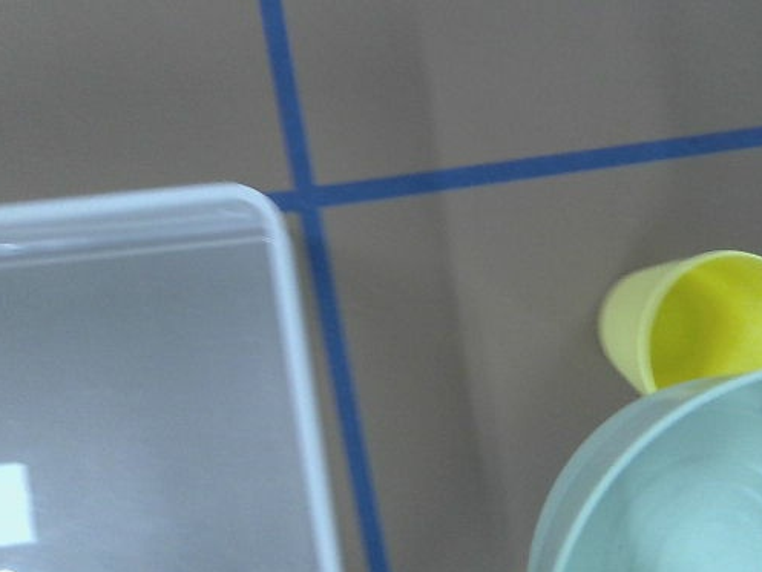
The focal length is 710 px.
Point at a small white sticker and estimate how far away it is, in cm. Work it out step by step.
Location: (14, 528)
Edge pixels: (14, 463), (14, 545)
Span in the image = 545 − 463 = 82 px
Real span ≈ 3.5 cm
Depth = focal length × real span ÷ span in the image = 710 × 3.5 ÷ 82 = 30.3 cm
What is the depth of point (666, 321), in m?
0.345
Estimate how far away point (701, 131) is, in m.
0.350
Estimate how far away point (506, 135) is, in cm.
33.3
